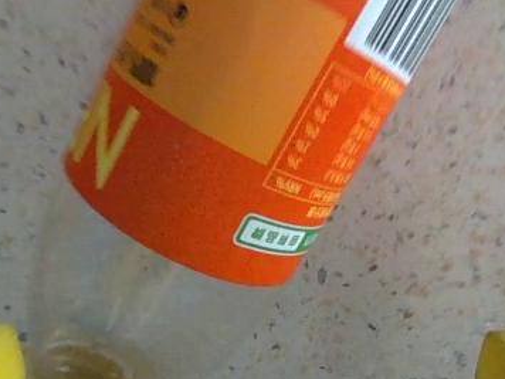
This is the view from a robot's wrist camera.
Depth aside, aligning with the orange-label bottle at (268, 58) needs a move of 0.1 in right and 1.8 in up.
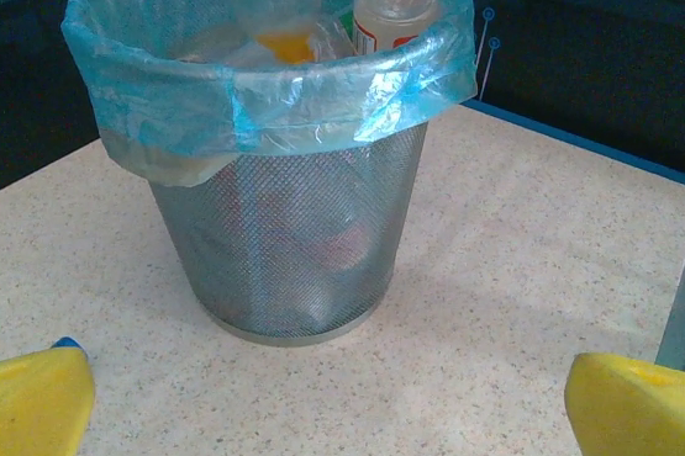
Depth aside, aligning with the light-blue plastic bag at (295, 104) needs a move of 0.6 in left and 0.3 in up.
